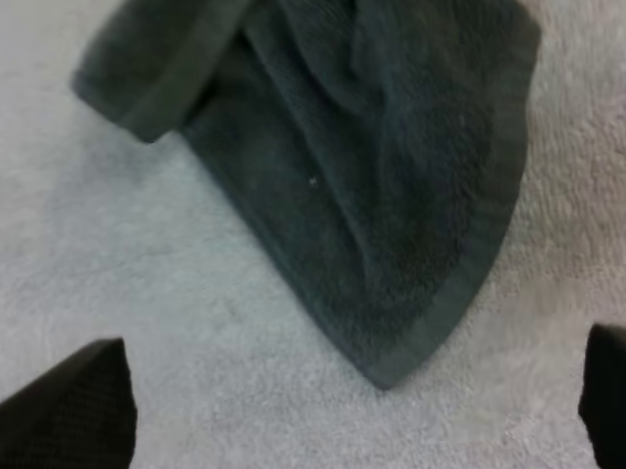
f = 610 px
What depth would a depth sensor at the camera report for the spot at column 91, row 148? 32.1 centimeters
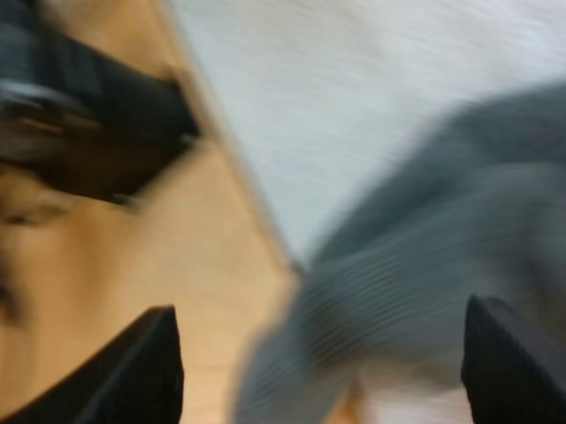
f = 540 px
What depth would a depth sensor at the camera report for the spot at column 371, row 62? 31.9 centimeters
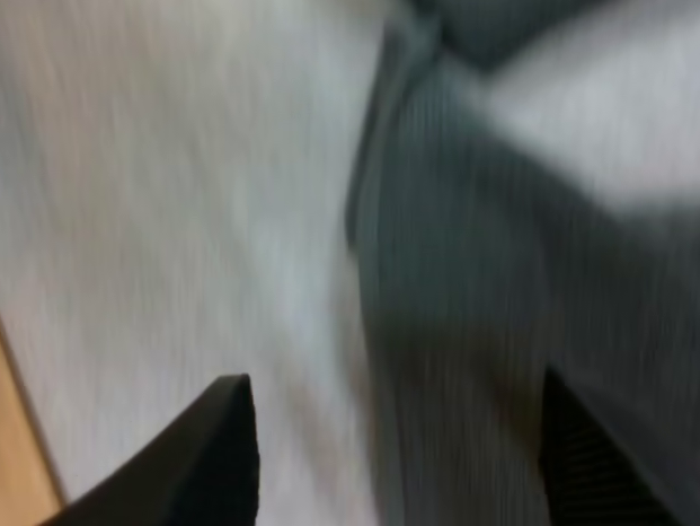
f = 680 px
What depth would a depth sensor at the camera report for the towel at column 472, row 306? 26.5 centimeters
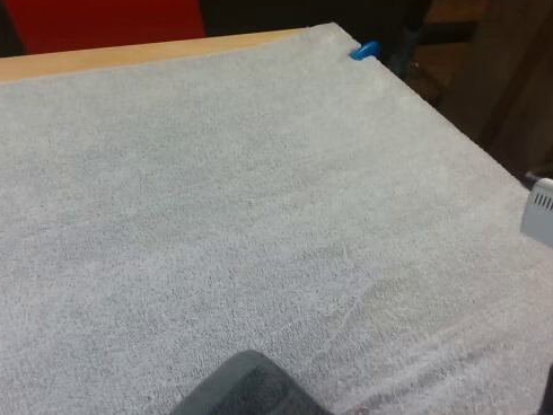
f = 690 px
What depth would a depth sensor at the camera report for the spot at column 90, row 195? 51.2 centimeters
